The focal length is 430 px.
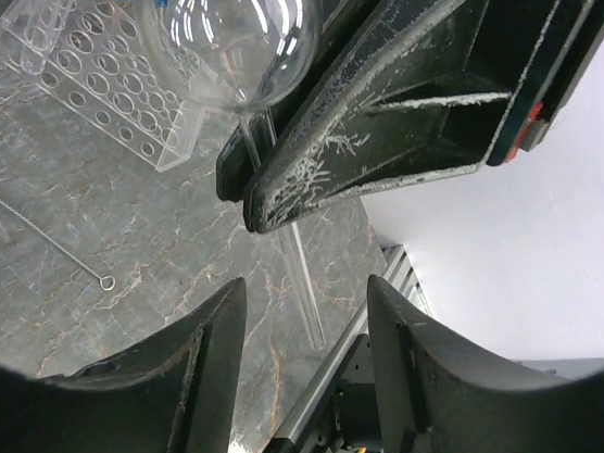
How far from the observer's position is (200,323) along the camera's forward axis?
0.102m

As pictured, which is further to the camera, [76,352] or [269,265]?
[269,265]

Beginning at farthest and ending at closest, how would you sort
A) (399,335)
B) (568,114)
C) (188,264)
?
1. (568,114)
2. (188,264)
3. (399,335)

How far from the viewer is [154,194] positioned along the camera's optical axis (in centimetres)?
32.8

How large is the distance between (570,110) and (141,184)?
1.534 feet

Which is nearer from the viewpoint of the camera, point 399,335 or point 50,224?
point 399,335

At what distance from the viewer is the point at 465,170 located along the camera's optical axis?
0.128 metres

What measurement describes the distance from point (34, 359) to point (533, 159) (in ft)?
1.809

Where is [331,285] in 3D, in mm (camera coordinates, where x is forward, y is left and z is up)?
(492, -35, -68)

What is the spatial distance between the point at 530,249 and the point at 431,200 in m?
0.152

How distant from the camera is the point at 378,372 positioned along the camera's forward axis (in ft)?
0.406

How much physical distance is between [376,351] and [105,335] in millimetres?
210

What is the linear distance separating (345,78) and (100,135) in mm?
263

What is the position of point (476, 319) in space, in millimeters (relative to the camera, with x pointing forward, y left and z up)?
(679, -283, -152)

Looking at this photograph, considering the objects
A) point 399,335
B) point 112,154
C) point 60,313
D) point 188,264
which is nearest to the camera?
point 399,335

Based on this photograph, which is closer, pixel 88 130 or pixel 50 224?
pixel 50 224

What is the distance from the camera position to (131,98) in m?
0.294

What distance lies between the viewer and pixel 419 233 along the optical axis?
0.658 meters

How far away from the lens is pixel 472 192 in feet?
1.925

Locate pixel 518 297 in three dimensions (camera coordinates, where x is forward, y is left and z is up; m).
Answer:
(0.626, -0.325, -0.106)

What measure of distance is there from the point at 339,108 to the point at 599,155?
529 millimetres

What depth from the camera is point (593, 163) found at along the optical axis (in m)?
0.496

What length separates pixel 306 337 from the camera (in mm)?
435
